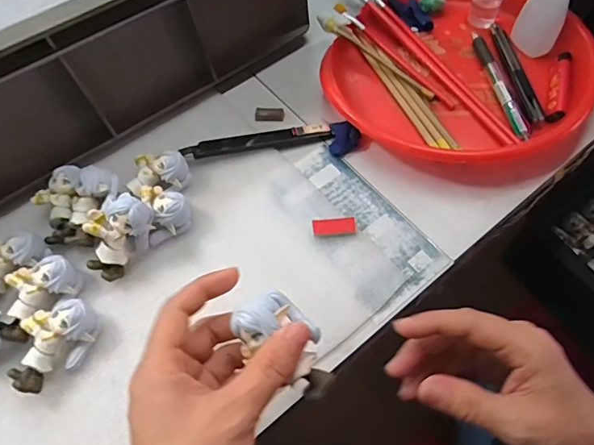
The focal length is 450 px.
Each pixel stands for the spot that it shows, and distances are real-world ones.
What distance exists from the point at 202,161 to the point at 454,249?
22.7 cm

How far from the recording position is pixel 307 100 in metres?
0.441

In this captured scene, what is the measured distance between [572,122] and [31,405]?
478 millimetres

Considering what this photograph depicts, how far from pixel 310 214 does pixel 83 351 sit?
7.51 inches

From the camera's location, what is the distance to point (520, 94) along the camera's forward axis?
0.395 metres

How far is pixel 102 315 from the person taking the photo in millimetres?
348

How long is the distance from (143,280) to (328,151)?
188 millimetres

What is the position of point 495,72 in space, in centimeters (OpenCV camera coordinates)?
(19.0, -14.4, 41.3)

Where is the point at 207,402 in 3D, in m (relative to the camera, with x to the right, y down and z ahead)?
(-0.040, 0.083, 0.213)

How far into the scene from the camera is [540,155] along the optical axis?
0.376m

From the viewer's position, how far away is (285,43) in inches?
18.47

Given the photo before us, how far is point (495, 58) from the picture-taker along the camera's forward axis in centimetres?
42.2

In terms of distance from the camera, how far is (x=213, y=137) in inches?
16.85

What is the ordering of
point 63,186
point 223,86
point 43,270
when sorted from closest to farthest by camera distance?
point 43,270 < point 63,186 < point 223,86

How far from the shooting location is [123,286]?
14.17 inches

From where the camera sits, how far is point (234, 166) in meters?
0.401

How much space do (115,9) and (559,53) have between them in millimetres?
392

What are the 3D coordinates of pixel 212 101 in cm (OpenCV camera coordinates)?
(-8.0, -11.8, 45.1)

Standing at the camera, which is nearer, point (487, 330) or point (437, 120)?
point (487, 330)

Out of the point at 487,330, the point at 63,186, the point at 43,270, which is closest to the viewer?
the point at 487,330

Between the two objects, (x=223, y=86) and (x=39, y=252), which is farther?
(x=223, y=86)

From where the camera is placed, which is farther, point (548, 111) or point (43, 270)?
point (548, 111)

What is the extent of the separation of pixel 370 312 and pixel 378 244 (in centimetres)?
5.7
